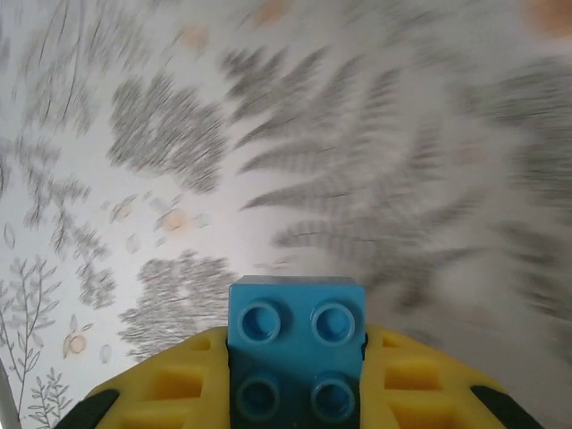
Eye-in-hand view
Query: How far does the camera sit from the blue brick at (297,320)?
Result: around 77mm
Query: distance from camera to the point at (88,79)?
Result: around 184mm
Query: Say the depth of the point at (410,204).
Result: around 165mm
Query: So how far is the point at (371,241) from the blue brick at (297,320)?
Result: around 94mm
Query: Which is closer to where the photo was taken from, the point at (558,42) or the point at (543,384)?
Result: the point at (543,384)
